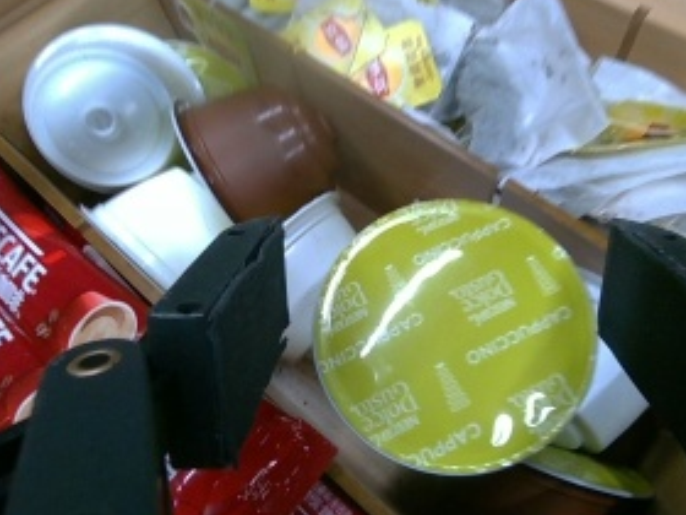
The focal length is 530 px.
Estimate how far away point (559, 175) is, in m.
0.13
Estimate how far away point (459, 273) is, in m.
0.09
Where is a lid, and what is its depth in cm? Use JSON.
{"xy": [454, 337], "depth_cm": 8.3}
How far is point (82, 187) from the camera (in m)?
0.16
